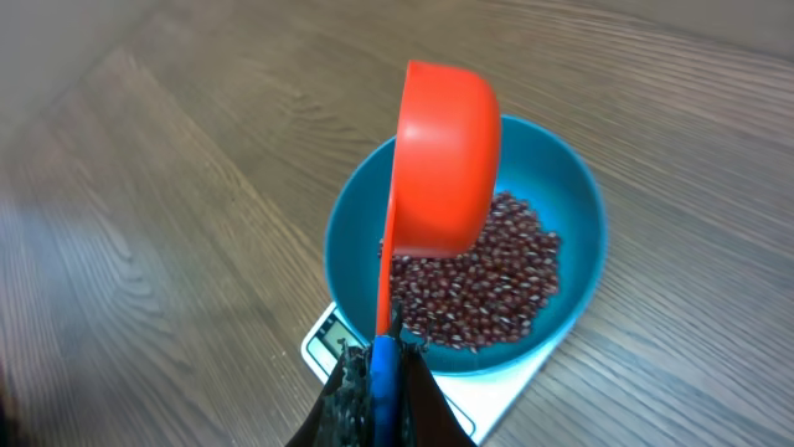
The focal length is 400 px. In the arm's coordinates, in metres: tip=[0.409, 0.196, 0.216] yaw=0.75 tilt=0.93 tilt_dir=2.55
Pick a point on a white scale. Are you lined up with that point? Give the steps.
White scale: pixel (480, 395)
Spot straight below the gripper: (483, 404)
Gap right in the image ≈ -0.002 m
Gap up in the image ≈ 0.006 m
Image right, in the arm's axes = (cos(yaw), sin(yaw)) = (cos(0.75), sin(0.75)) = (0.732, 0.682)
Image up, in the arm's axes = (-sin(yaw), cos(yaw)) = (-0.682, 0.732)
Move = gap right × image right + gap up × image up = -0.002 × (0.732, 0.682) + 0.006 × (-0.682, 0.732) = (-0.006, 0.003) m
Goal = tip + move = (0.409, 0.196) + (-0.006, 0.003) = (0.403, 0.199) m
Distance to move = √((-0.006)² + 0.003²) = 0.007 m
Lined up (within 0.02 m)? 0.007 < 0.02, so yes
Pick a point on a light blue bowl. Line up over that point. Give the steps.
Light blue bowl: pixel (544, 173)
Spot straight below the gripper: (483, 404)
Gap right in the image ≈ 0.058 m
Gap up in the image ≈ 0.140 m
Image right, in the arm's axes = (cos(yaw), sin(yaw)) = (cos(0.75), sin(0.75)) = (0.732, 0.682)
Image up, in the arm's axes = (-sin(yaw), cos(yaw)) = (-0.682, 0.732)
Move = gap right × image right + gap up × image up = 0.058 × (0.732, 0.682) + 0.140 × (-0.682, 0.732) = (-0.053, 0.142) m
Goal = tip + move = (0.409, 0.196) + (-0.053, 0.142) = (0.356, 0.338) m
Distance to move = √((-0.053)² + 0.142²) = 0.152 m
Lined up before the move (within 0.02 m)? 0.152 ≥ 0.02, so no
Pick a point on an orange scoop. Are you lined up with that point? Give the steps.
Orange scoop: pixel (444, 167)
Spot straight below the gripper: (483, 404)
Gap right in the image ≈ 0.013 m (measured in the arm's xy plane; from this camera angle, the point appears left of the landing spot)
Gap up in the image ≈ 0.061 m
Image right, in the arm's axes = (cos(yaw), sin(yaw)) = (cos(0.75), sin(0.75)) = (0.732, 0.682)
Image up, in the arm's axes = (-sin(yaw), cos(yaw)) = (-0.682, 0.732)
Move = gap right × image right + gap up × image up = 0.013 × (0.732, 0.682) + 0.061 × (-0.682, 0.732) = (-0.032, 0.054) m
Goal = tip + move = (0.409, 0.196) + (-0.032, 0.054) = (0.377, 0.250) m
Distance to move = √((-0.032)² + 0.054²) = 0.063 m
Lined up (within 0.02 m)? 0.063 ≥ 0.02, so no
